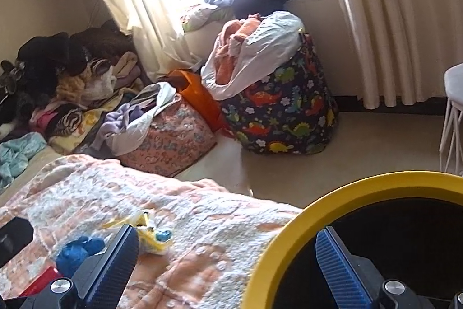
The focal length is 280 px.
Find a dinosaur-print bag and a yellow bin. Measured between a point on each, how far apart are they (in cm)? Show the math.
Dinosaur-print bag: at (286, 111), depth ≈ 108.5 cm
Yellow bin: at (444, 234), depth ≈ 21.6 cm
Gap across the image ≈ 26.8 cm
Depth gap = 108.5 - 21.6 = 86.9 cm
Distance = sqrt(gap across the image^2 + depth gap^2) = sqrt(26.8^2 + 86.9^2) = 90.9 cm
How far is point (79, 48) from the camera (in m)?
1.484
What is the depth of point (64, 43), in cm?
139.0
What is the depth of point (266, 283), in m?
0.209
